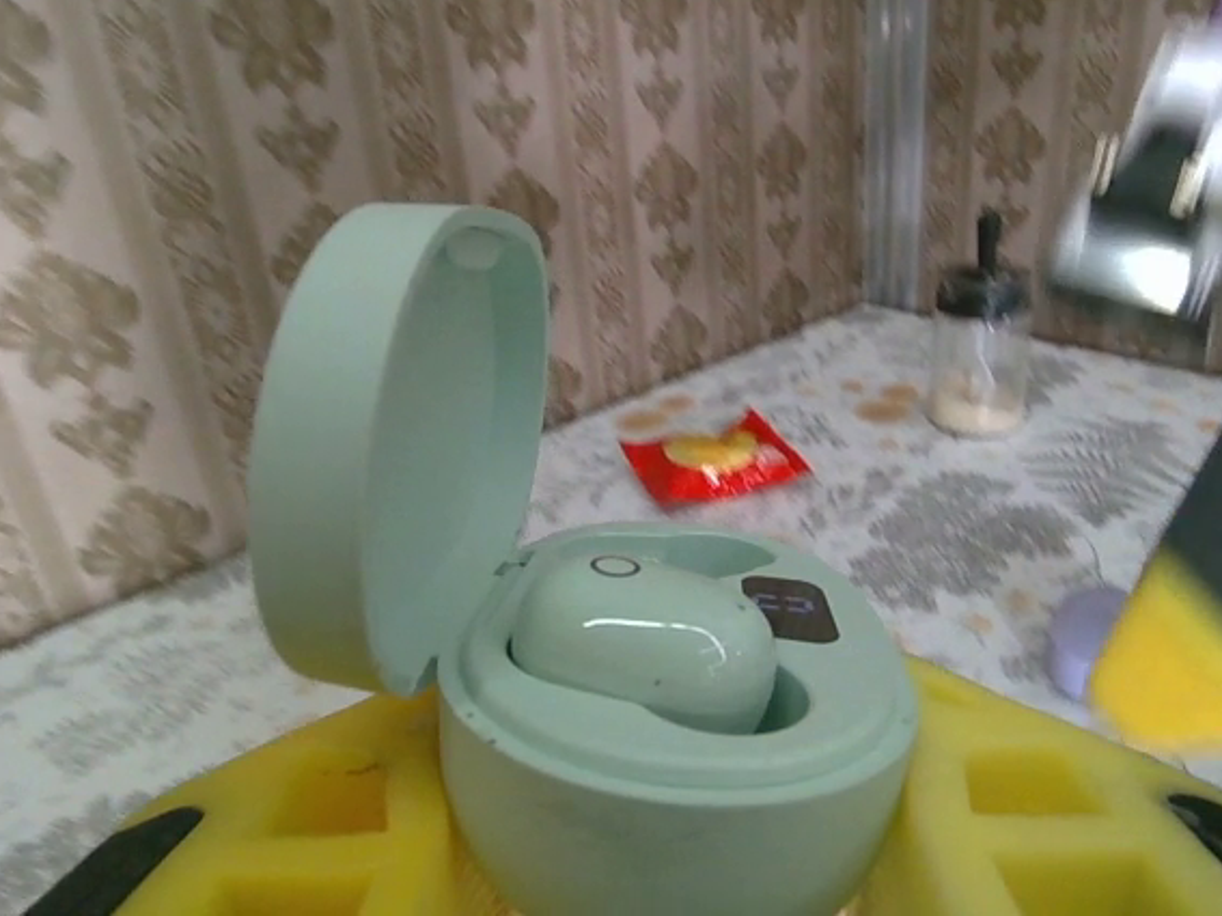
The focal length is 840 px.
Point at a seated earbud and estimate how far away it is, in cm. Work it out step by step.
Position in the image: (643, 647)
Edges: (526, 595), (775, 674)
Size in pixels = sqrt((775 - 526)^2 + (674 - 595)^2) = 261 px
Physical size: about 2.1 cm
Depth = focal length * physical size / size in pixels = 840 * 2.1 / 261 = 6.8 cm
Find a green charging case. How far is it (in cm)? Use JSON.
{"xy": [682, 764], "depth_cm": 5.3}
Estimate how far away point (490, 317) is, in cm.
8.9
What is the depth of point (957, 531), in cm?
47.8
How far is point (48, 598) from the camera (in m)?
0.463
